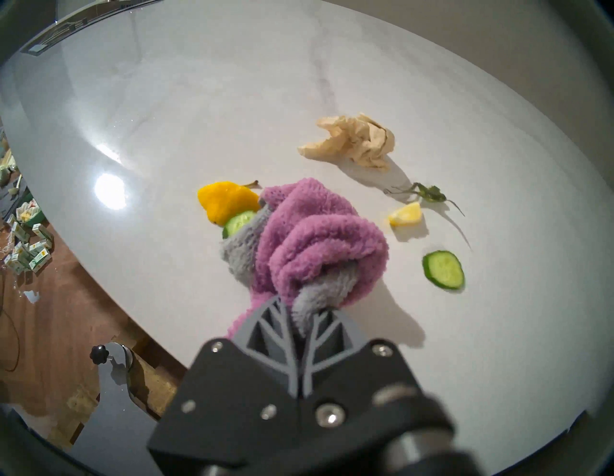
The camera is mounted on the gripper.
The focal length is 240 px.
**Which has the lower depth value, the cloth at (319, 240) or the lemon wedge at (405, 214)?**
The cloth

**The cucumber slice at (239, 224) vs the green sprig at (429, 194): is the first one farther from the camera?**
No

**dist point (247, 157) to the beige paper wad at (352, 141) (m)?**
~0.078 m

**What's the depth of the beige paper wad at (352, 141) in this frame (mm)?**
~169 mm

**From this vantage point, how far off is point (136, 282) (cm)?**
~11.1 cm

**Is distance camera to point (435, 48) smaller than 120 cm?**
Yes

